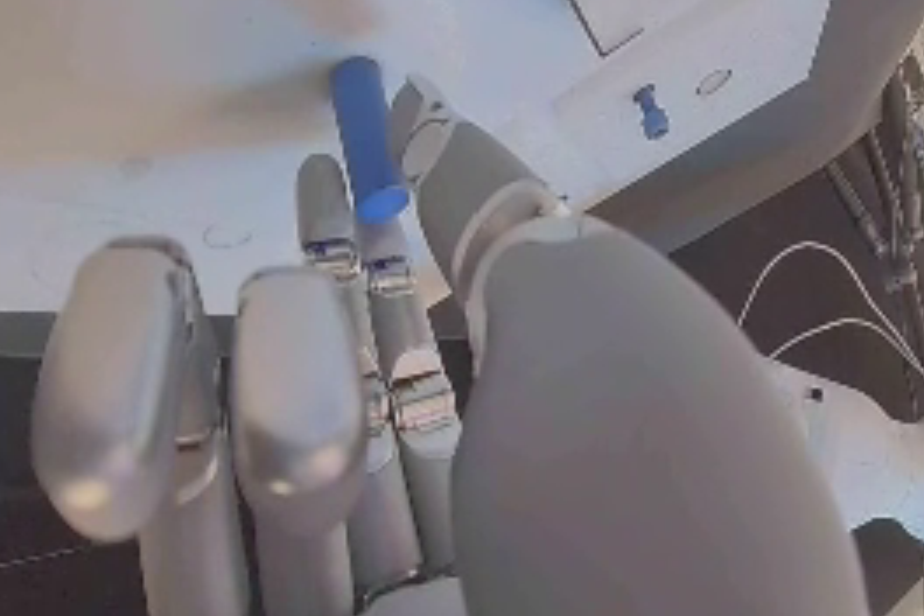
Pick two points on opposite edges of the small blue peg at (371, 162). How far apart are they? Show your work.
Physical span: about 4.6 cm
Edges: (350, 58), (384, 226)
Span in pixels = sqrt((384 - 350)^2 + (226 - 58)^2) = 171 px
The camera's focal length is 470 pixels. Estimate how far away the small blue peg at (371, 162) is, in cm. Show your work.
Distance from the camera = focal length * physical span / span in pixels = 470 * 4.6 / 171 = 12.6 cm
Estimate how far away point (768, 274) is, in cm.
68.1
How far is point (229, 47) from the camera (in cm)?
11.7
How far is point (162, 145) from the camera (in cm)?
13.4
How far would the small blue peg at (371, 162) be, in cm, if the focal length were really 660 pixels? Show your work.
Distance from the camera = focal length * physical span / span in pixels = 660 * 4.6 / 171 = 17.8 cm
